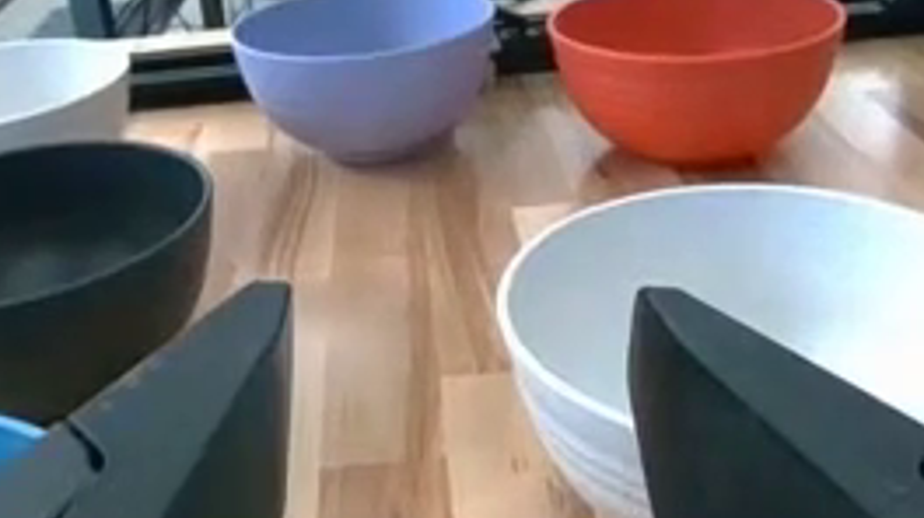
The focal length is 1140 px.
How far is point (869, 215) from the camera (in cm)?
37.0
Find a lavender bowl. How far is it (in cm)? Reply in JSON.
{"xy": [365, 64], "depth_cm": 56.5}
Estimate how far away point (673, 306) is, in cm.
10.2
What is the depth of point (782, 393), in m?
0.082
